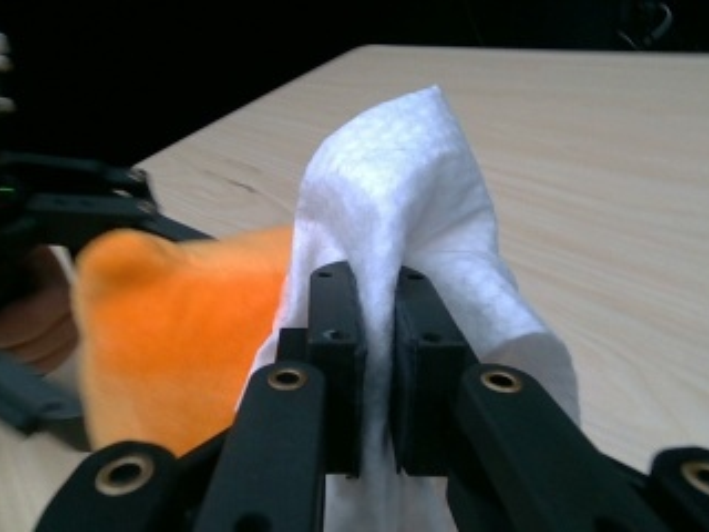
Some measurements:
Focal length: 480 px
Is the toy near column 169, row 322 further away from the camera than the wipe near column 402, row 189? yes
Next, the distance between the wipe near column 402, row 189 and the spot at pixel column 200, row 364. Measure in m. 0.068
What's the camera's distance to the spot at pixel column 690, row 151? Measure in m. 0.327
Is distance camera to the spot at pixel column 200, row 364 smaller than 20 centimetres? yes
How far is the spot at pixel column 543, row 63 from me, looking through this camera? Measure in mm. 498
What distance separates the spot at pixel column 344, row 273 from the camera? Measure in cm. 9.2
